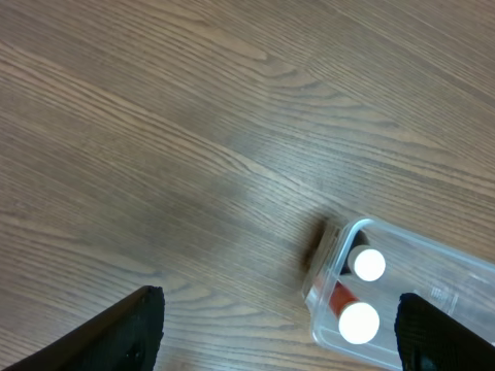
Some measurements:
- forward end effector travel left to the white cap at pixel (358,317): 131 mm
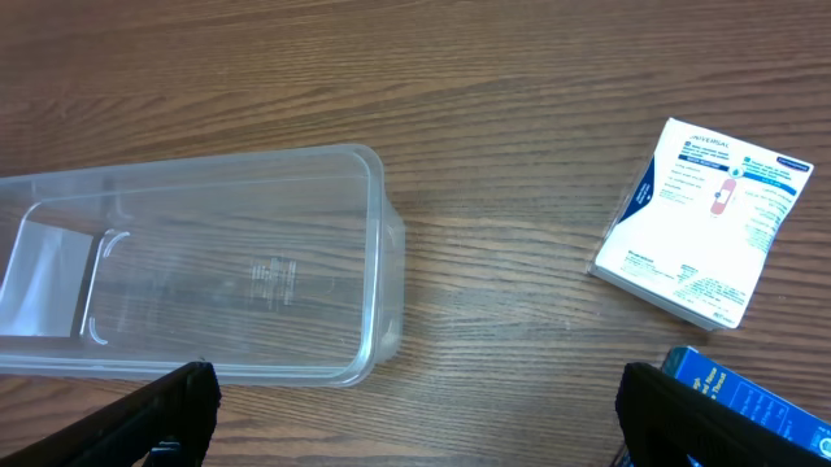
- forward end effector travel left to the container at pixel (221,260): 244 mm
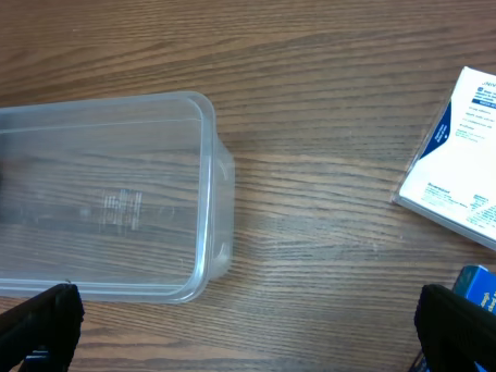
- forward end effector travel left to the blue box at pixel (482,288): 106 mm
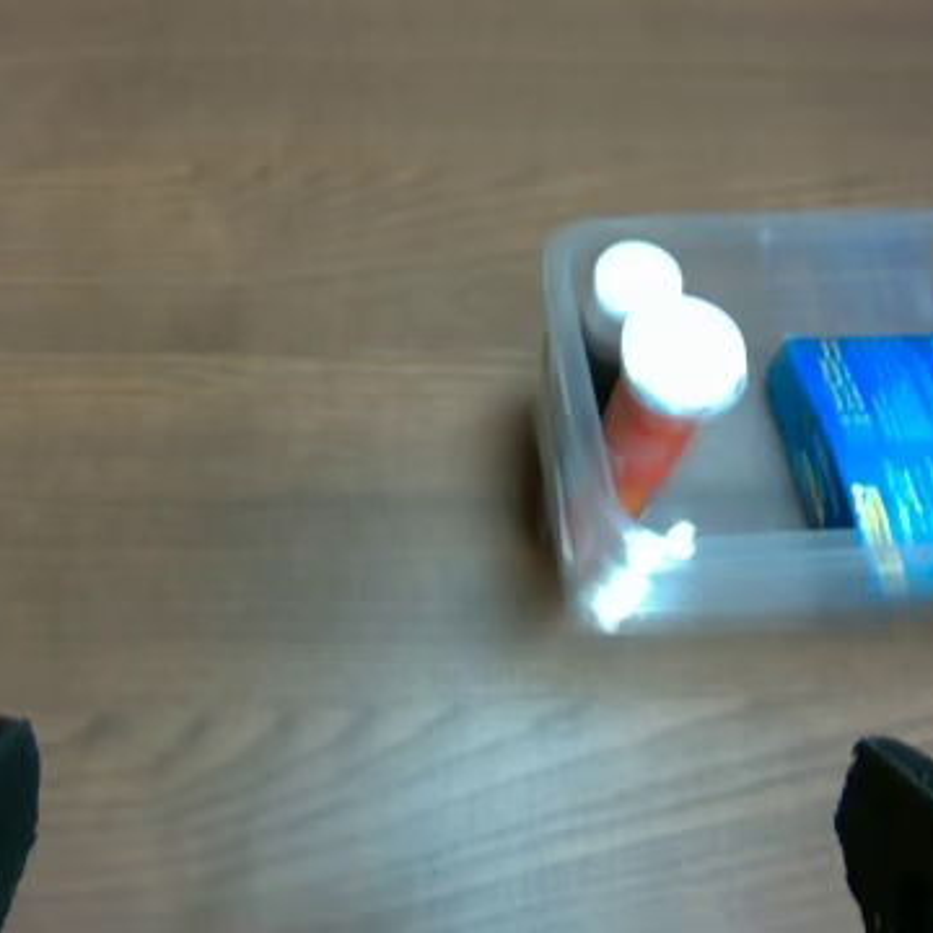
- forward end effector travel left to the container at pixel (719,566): 140 mm
